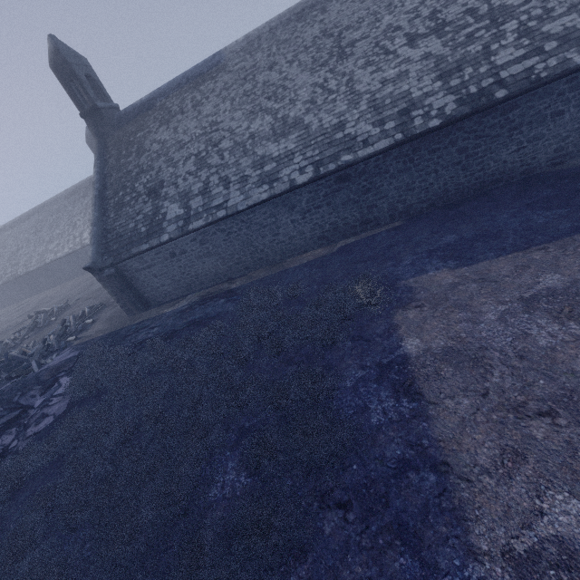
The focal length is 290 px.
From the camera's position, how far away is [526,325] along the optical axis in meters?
5.63

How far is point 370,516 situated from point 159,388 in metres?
6.31

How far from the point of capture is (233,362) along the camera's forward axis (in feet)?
26.7

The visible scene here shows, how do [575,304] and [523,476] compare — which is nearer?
[523,476]

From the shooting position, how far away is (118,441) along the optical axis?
7398 mm

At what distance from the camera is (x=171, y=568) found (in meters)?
4.29

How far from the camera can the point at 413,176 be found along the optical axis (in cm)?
1084

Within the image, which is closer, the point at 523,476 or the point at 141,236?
the point at 523,476

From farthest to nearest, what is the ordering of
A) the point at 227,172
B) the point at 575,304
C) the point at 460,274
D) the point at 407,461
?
the point at 227,172
the point at 460,274
the point at 575,304
the point at 407,461

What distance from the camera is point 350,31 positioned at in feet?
39.5

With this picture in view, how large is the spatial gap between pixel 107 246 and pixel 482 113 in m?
16.6

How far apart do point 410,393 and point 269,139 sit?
11.1 m

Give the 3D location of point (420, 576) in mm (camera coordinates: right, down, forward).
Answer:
(1572, 3442, 3480)

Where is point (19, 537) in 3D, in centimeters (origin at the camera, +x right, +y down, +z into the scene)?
(-532, 487, 570)

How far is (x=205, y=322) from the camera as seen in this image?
37.3 feet

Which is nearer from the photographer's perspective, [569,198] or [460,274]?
[460,274]

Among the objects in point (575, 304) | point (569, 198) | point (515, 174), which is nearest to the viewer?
point (575, 304)

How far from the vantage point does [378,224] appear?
11.9 meters

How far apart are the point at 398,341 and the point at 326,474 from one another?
3.26 meters

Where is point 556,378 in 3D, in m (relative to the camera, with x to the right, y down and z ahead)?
(4.28, 1.42, 4.65)

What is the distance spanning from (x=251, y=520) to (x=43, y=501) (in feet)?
18.1

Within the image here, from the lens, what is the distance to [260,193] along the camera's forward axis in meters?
11.8

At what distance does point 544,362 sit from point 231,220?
36.1 feet
